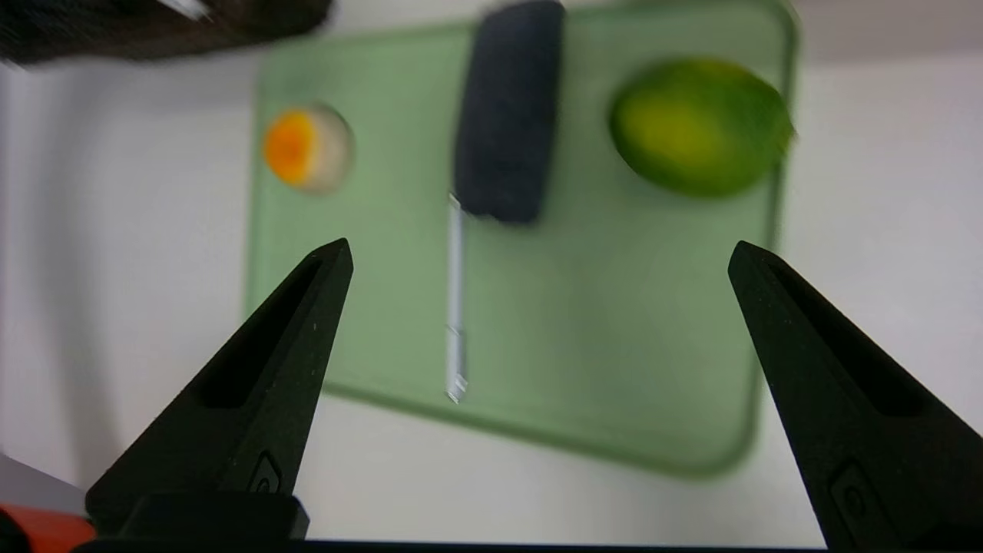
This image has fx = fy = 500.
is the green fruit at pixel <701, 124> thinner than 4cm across No
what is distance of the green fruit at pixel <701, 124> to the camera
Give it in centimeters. 22.0cm
